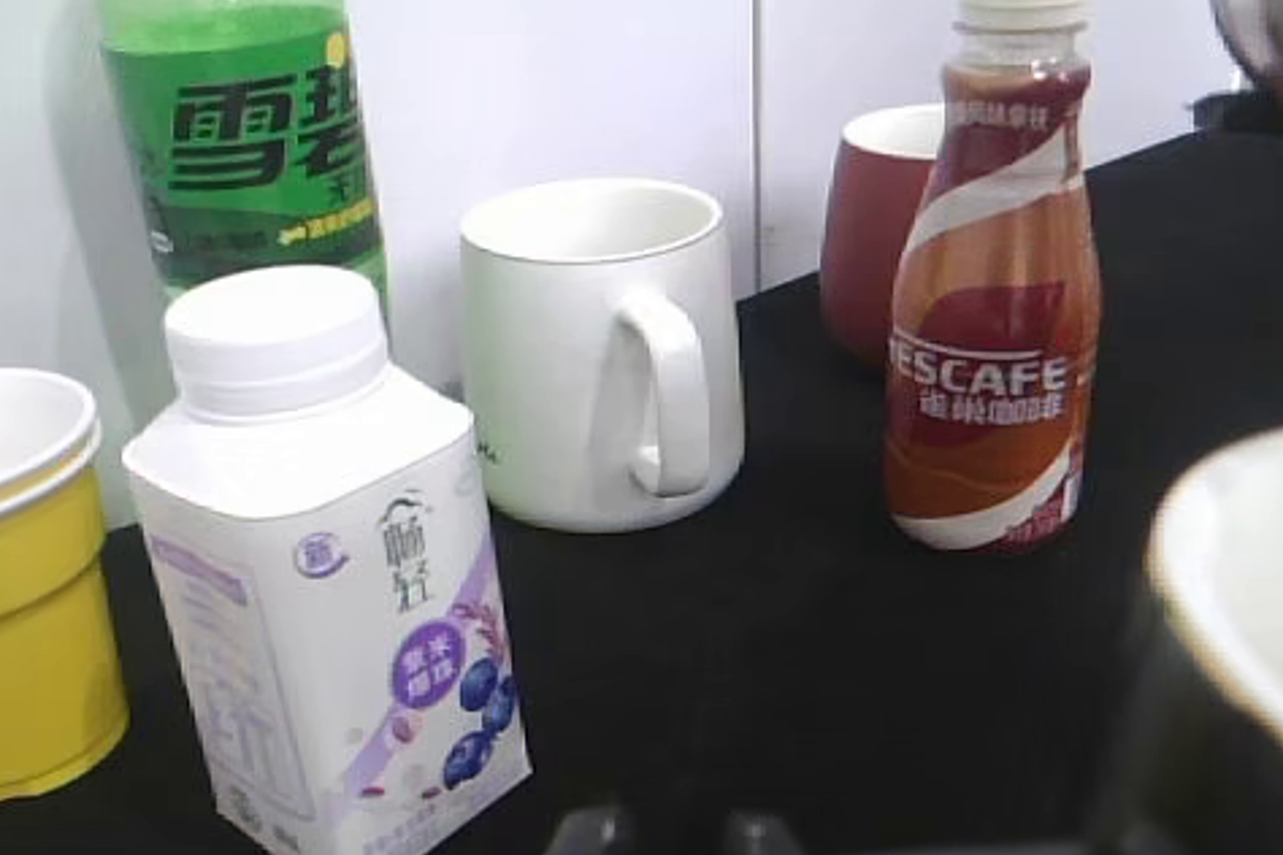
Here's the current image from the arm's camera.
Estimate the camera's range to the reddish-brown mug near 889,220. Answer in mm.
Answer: The reddish-brown mug near 889,220 sits about 479 mm away.
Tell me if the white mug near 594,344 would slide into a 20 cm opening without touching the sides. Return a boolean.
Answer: True
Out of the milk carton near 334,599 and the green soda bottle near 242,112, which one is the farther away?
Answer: The green soda bottle is more distant.
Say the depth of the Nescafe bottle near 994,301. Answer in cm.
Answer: The depth is 35.6 cm.
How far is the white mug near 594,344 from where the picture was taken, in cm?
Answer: Looks like 38.1 cm.
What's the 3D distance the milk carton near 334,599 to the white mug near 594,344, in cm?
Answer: Close to 15.5 cm.
